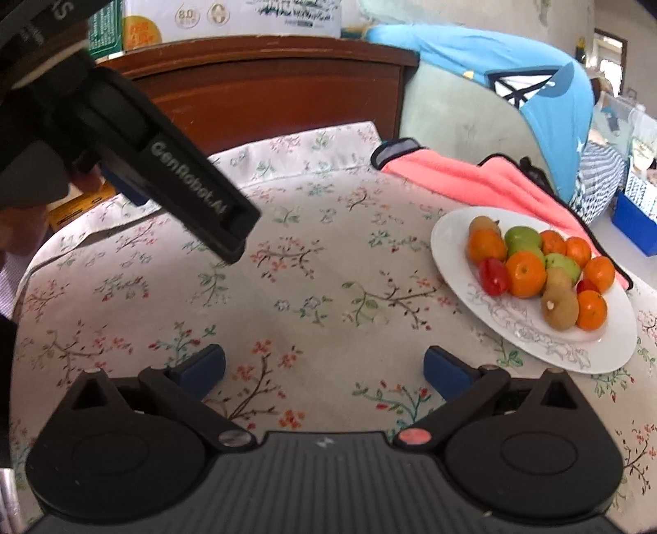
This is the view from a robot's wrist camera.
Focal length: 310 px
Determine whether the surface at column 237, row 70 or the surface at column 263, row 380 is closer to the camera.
The surface at column 263, row 380

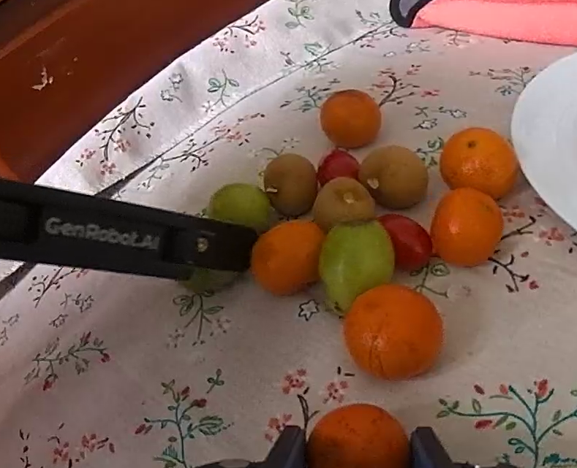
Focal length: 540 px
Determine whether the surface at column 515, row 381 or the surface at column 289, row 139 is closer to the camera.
The surface at column 515, row 381

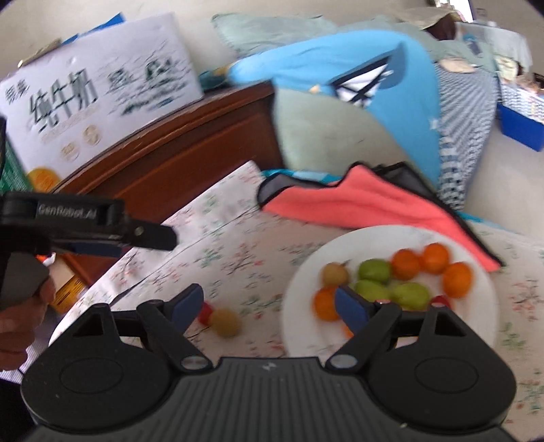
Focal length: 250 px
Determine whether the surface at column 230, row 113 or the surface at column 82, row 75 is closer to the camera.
The surface at column 82, row 75

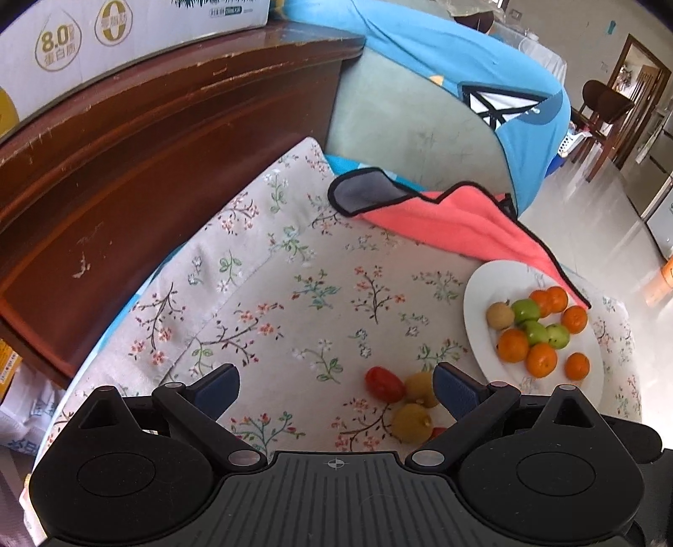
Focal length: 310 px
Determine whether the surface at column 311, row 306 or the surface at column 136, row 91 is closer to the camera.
The surface at column 136, row 91

